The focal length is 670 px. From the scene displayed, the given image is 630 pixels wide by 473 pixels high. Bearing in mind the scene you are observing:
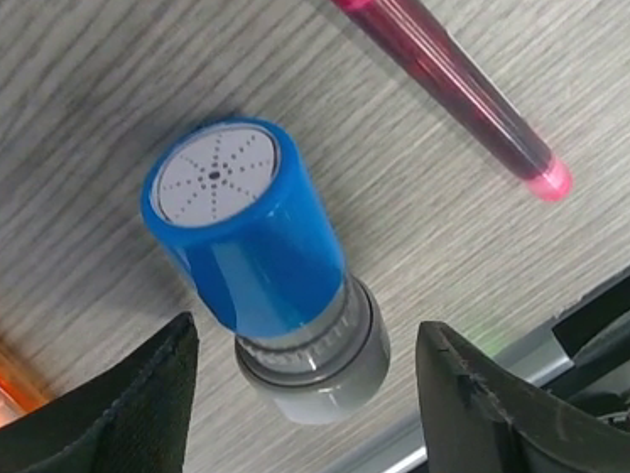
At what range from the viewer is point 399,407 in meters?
0.227

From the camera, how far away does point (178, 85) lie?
4.30 inches

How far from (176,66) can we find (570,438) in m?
0.079

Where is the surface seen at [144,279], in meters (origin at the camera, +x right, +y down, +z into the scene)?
(-0.036, 0.009, 0.141)

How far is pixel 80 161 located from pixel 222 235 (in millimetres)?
32

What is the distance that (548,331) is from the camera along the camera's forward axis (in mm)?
231

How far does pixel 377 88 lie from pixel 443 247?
0.057 m

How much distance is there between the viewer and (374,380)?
0.143 m

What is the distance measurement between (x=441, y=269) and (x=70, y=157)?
0.322 feet

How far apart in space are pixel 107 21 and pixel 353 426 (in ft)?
0.546

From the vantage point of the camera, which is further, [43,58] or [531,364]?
[531,364]

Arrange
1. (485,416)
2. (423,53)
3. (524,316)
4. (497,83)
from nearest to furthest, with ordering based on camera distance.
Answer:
1. (485,416)
2. (423,53)
3. (497,83)
4. (524,316)

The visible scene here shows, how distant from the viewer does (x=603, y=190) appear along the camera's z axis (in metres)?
0.169

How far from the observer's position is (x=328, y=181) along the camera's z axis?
0.447 ft

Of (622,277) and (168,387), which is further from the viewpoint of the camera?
(622,277)

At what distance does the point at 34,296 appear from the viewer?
13.4cm

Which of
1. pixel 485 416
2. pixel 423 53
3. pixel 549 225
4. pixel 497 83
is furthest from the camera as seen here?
pixel 549 225

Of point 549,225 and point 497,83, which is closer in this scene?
point 497,83

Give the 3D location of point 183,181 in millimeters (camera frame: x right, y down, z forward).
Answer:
(-21, -9, 107)

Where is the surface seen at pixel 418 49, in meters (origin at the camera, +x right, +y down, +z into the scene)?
(0.017, -0.031, 0.110)

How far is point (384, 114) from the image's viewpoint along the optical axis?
0.418ft

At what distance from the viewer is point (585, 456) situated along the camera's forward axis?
0.229ft

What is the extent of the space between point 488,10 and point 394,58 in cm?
2.0
